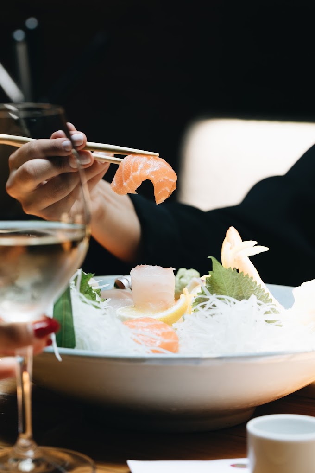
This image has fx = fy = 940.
length the lemon slice near 160,315 please
(1) 6 cm (2) 10 cm (3) 4 cm
1
Between the wine glass stem and the salmon sashimi slice near 143,172, which is nearer the lens?
(1) the salmon sashimi slice (2) the wine glass stem
2
Please report the distance between the lens and the lemon slice near 160,315.
(1) 55 cm (2) 37 cm (3) 25 cm (4) 81 cm
4
